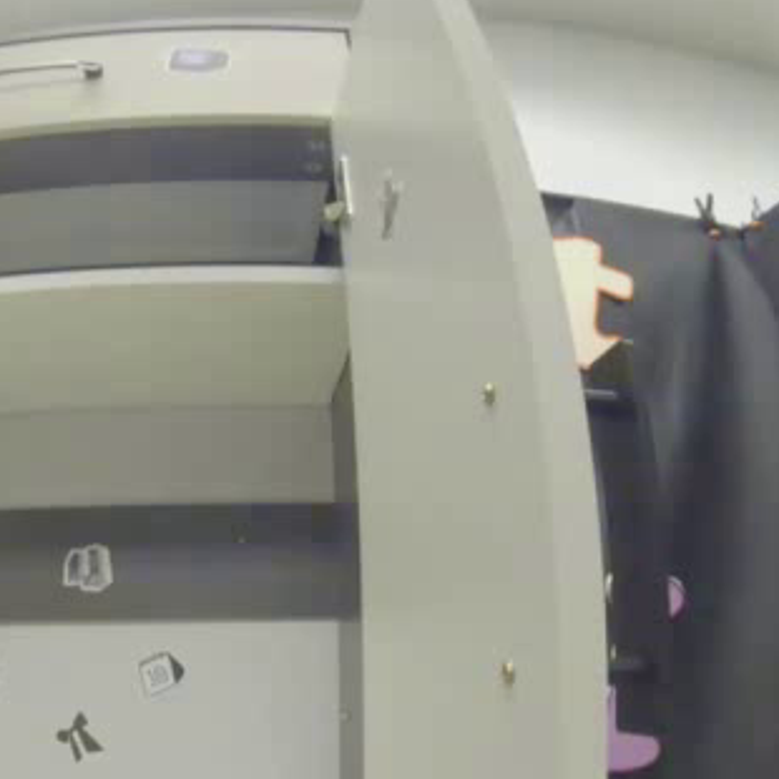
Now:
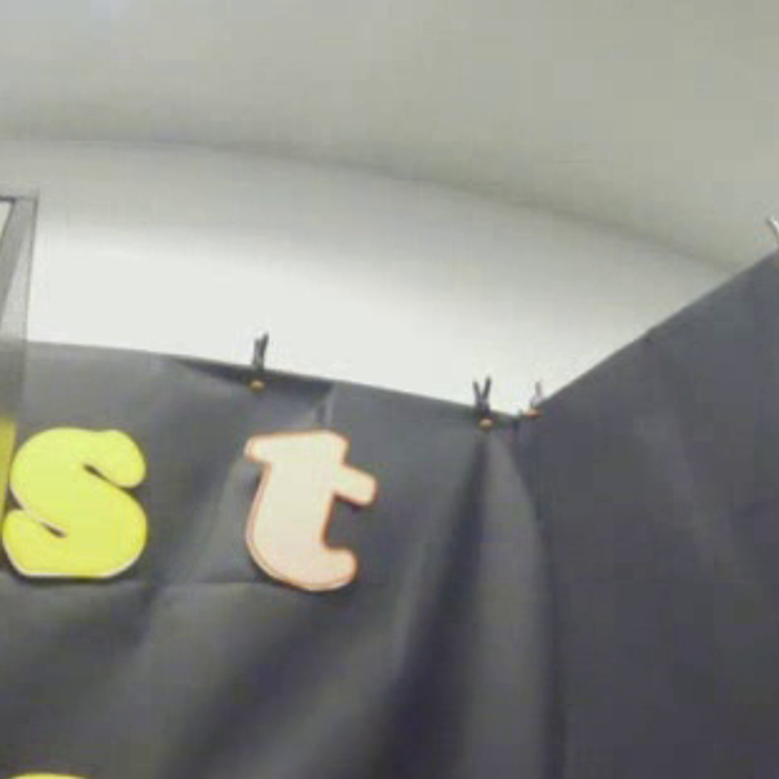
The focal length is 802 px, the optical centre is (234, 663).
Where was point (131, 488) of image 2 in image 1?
hidden
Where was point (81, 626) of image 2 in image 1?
hidden
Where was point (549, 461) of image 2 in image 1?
[778, 264]
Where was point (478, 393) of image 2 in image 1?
[701, 207]
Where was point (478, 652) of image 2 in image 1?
[748, 433]
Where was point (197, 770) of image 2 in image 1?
hidden
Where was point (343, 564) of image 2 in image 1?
[615, 350]
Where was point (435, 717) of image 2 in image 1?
[718, 491]
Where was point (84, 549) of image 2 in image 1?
hidden
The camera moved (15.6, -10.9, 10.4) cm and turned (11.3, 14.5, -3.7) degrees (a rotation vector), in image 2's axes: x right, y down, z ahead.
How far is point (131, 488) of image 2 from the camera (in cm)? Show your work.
Match in image 1: hidden, so can't triangulate
Estimated depth ≈ 102.0 cm
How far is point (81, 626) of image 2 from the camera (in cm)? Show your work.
Match in image 1: hidden, so can't triangulate
Estimated depth ≈ 95.5 cm
